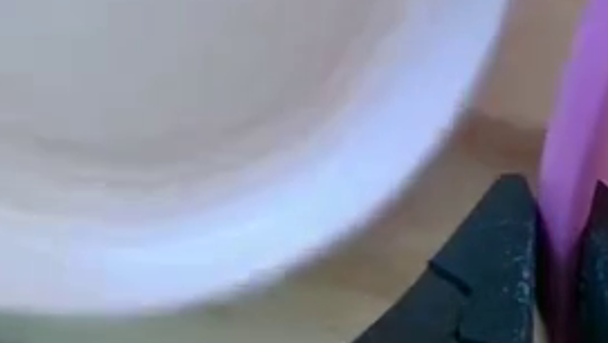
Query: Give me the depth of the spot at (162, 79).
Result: 202mm.
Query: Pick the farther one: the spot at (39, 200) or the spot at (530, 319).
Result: The spot at (39, 200).
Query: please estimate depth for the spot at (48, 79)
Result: 205mm.
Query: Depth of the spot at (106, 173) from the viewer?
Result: 210mm.
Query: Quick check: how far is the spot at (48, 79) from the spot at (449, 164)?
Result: 107mm.
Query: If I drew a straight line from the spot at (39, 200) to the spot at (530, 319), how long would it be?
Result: 171mm.
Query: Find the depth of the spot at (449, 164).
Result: 200mm.
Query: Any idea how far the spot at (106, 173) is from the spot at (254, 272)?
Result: 50mm.
